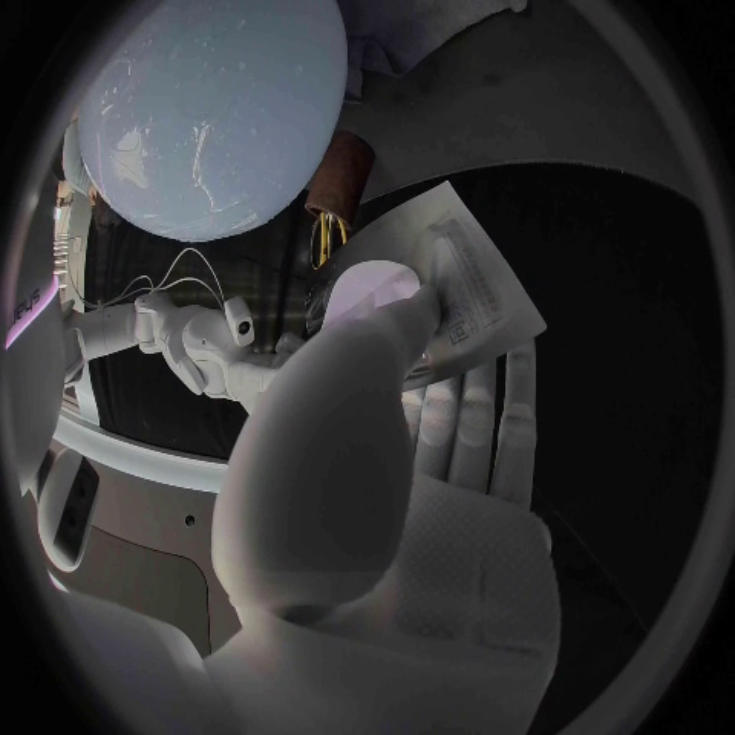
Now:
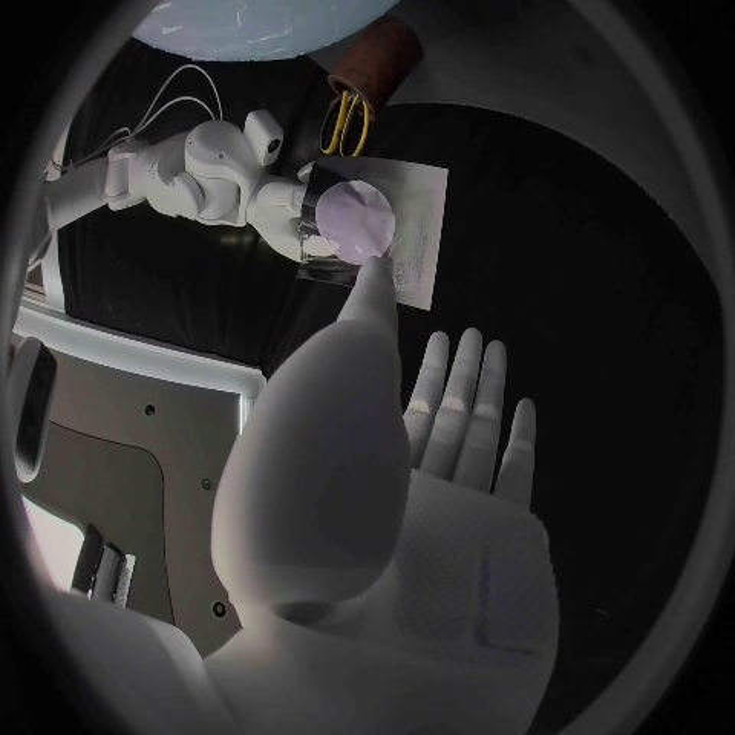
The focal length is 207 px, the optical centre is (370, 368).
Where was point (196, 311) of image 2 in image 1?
[228, 424]
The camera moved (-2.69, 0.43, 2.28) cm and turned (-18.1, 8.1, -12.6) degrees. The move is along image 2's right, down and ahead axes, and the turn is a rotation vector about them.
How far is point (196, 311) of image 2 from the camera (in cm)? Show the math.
Same point in image 1: (228, 424)
Lens distortion: too large to triangulate
Depth by eye ≈ 105.5 cm
